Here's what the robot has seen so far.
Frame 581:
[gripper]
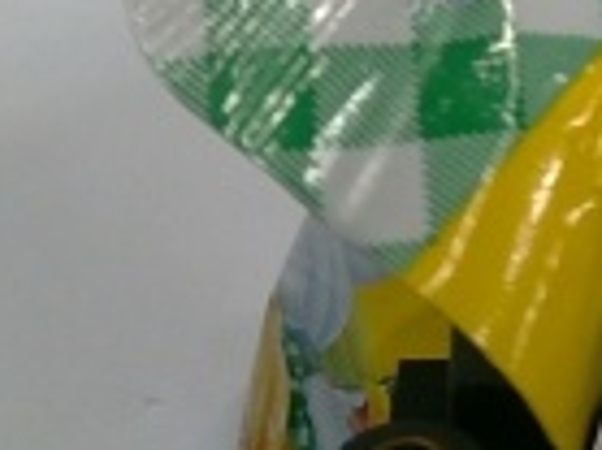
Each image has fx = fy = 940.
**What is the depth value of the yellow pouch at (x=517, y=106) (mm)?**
75 mm

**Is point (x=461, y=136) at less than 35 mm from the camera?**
Nope

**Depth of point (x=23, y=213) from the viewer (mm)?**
256 mm

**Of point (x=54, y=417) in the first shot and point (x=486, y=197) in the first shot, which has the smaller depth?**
Point (x=486, y=197) in the first shot

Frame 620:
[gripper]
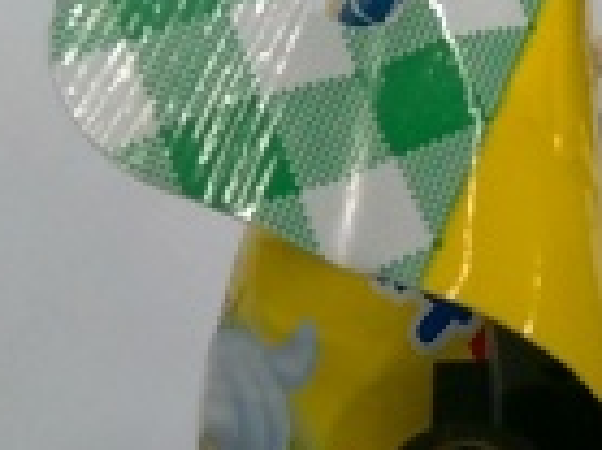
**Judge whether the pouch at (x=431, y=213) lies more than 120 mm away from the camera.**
Nope

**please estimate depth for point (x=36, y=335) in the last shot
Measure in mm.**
324 mm

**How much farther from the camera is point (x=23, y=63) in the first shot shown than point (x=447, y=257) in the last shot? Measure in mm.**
213 mm

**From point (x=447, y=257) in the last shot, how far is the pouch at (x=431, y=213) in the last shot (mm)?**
4 mm

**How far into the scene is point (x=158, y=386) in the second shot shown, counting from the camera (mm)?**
318 mm

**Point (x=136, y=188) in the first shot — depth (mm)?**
265 mm

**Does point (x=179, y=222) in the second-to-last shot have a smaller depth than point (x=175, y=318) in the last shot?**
Yep

